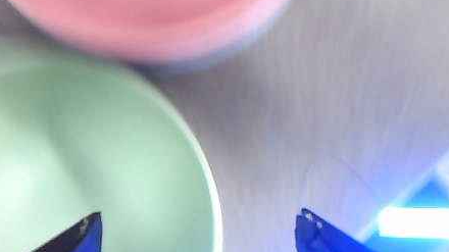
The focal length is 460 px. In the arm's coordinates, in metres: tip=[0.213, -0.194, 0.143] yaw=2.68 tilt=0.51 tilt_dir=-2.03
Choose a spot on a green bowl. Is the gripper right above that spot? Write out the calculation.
Green bowl: pixel (12, 137)
Where the gripper would land: (201, 218)
Error right in the image: about -0.097 m
Error up in the image: about 0.041 m
Image right, in the arm's axes = (cos(yaw), sin(yaw)) = (cos(2.68), sin(2.68)) = (-0.895, 0.445)
Image up, in the arm's axes = (-sin(yaw), cos(yaw)) = (-0.445, -0.895)
Move = error right * image right + error up * image up = -0.097 * (-0.895, 0.445) + 0.041 * (-0.445, -0.895) = (0.069, -0.080) m
New position = tip + move = (0.213, -0.194) + (0.069, -0.080) = (0.282, -0.274) m
Length of the move = sqrt(0.069^2 + (-0.080)^2) = 0.106 m
Lined up (within 0.02 m)? 0.106 >= 0.02, so no
